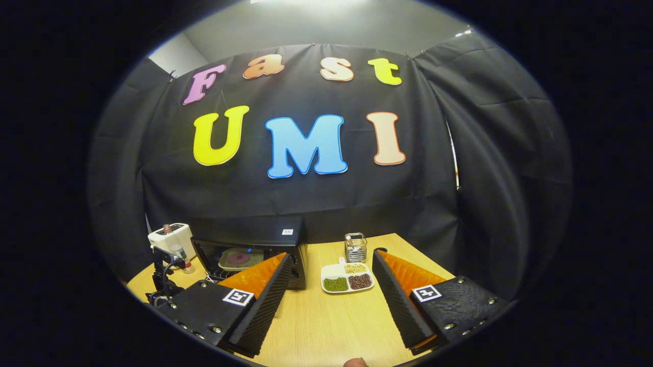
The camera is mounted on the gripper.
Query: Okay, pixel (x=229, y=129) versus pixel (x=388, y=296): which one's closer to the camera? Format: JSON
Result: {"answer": "pixel (x=388, y=296)"}
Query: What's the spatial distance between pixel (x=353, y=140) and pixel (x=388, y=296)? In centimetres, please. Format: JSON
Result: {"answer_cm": 66.4}
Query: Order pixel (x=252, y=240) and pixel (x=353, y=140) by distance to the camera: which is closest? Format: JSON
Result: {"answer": "pixel (x=252, y=240)"}
